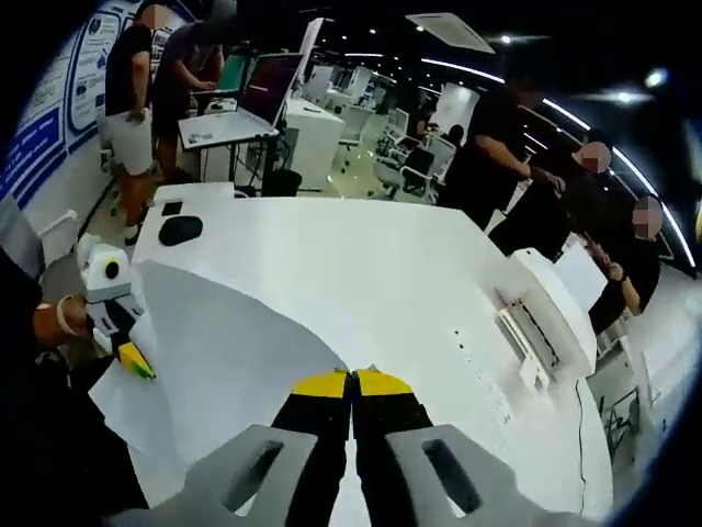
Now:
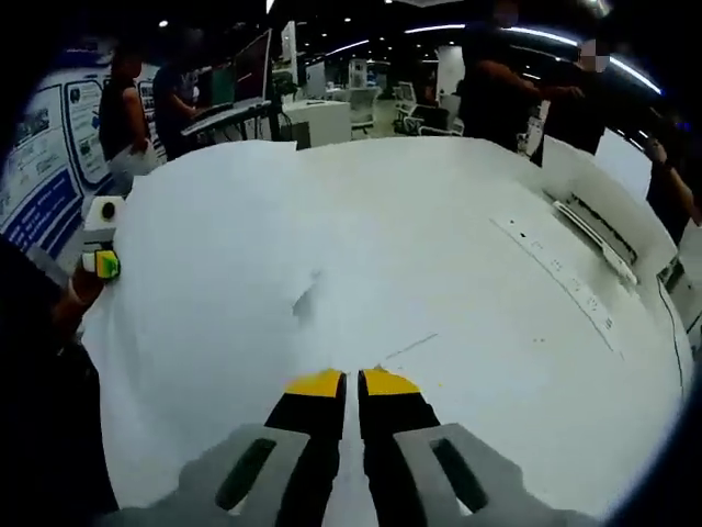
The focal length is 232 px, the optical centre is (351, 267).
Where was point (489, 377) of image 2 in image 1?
hidden
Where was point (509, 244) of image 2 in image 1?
[449, 351]
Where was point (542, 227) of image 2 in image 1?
[479, 339]
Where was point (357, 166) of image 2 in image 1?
[345, 244]
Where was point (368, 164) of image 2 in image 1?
[354, 243]
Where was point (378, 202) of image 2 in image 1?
[360, 302]
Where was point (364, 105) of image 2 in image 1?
[356, 123]
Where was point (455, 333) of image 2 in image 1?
hidden
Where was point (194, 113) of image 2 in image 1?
[195, 87]
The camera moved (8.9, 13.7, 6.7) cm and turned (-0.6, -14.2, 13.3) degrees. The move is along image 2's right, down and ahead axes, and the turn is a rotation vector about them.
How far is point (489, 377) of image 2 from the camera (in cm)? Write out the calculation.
Same point in image 1: hidden, so can't triangulate
Depth by eye ≈ 14.6 cm
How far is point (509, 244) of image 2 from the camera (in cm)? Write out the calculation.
Same point in image 1: (449, 351)
Lens distortion: too large to triangulate
Depth by eye ≈ 26.1 cm
